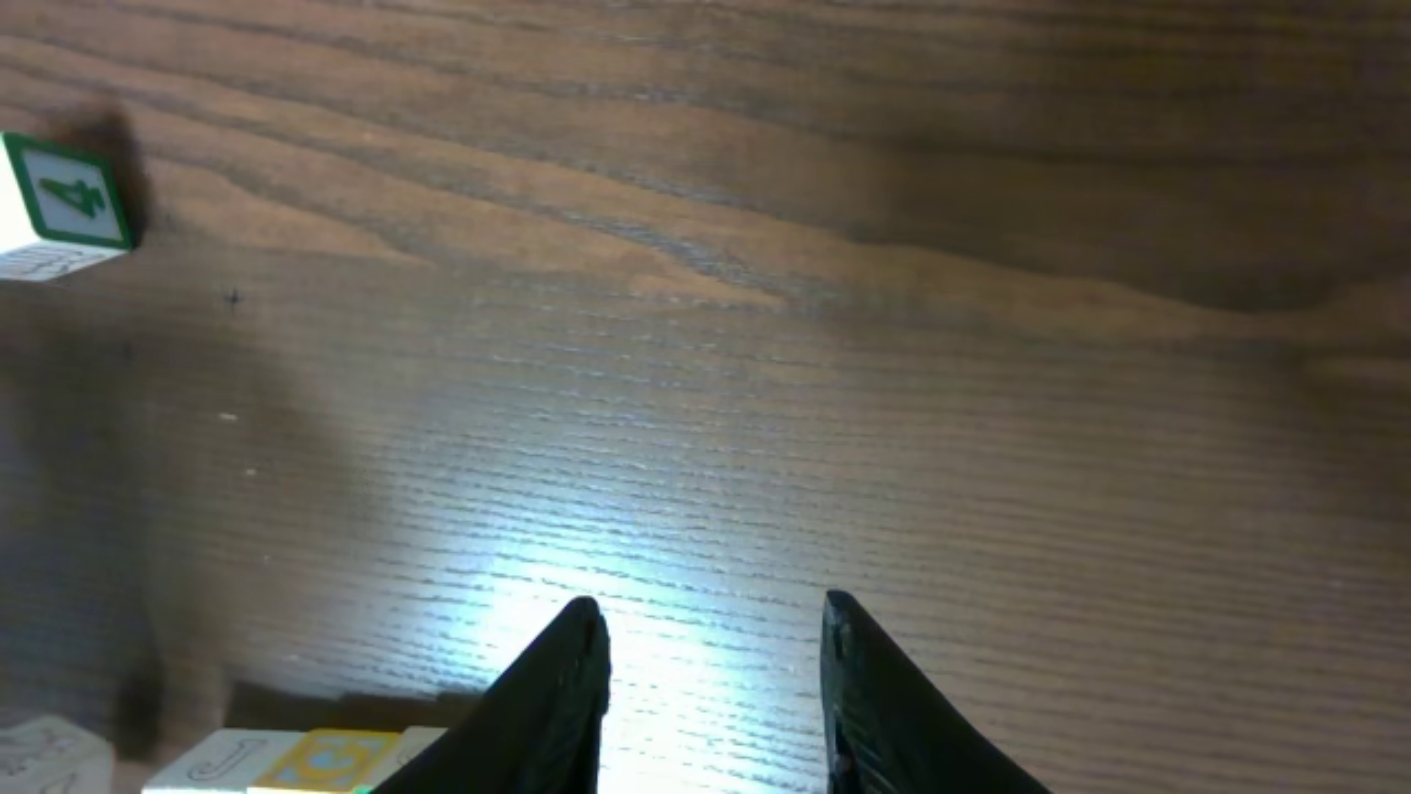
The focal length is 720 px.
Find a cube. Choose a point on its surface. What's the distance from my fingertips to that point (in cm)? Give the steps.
Where the fingertips would meet: at (697, 656), depth ≈ 9.5 cm
Cube: at (67, 232), depth ≈ 19.1 cm
Ahead = object depth − fingertip depth = 19.1 − 9.5 = 9.6 cm
Right of the fingertips ≈ -17.0 cm
Down from the fingertips ≈ -7.8 cm
Total distance = √(ahead² + right² + down²) = √(9.6² + (-17.0)² + (-7.8)²) = 21.0 cm
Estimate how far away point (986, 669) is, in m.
0.200
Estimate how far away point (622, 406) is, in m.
0.204
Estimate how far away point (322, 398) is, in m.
0.211
